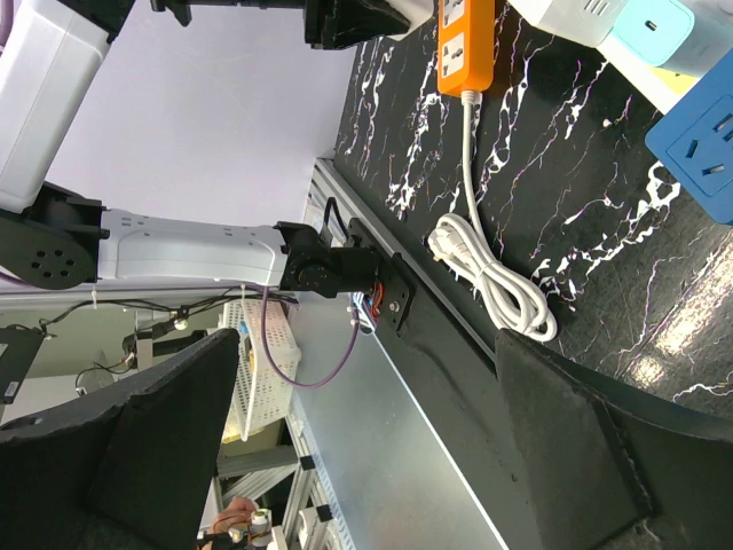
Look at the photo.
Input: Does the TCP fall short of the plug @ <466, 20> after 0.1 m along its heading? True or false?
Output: True
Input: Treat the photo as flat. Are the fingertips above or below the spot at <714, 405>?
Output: The fingertips appear above the spot at <714, 405> in the photo.
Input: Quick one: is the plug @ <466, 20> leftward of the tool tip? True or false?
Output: False
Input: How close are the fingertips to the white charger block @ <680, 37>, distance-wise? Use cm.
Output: 21.7 cm from the fingertips.
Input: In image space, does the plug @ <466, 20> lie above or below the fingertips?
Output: The plug @ <466, 20> appears above the fingertips in the picture.
